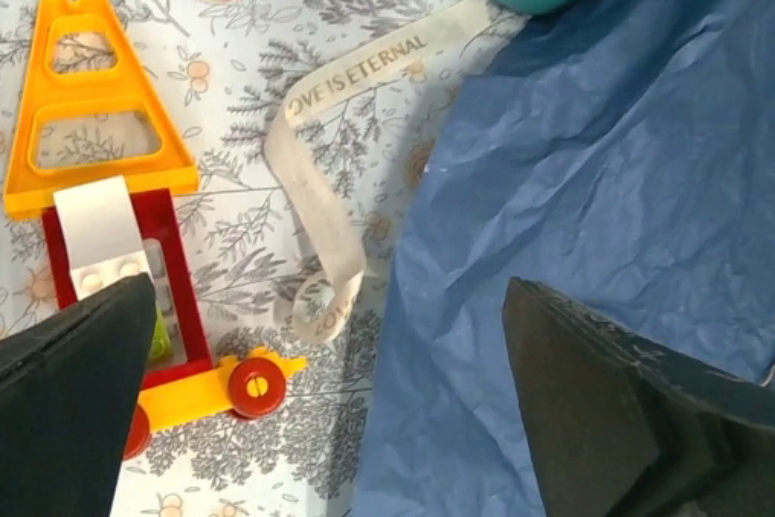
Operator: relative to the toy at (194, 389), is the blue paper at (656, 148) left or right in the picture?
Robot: right
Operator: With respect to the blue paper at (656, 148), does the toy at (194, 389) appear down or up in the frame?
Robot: down
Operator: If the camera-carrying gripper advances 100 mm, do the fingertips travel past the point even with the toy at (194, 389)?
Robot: yes
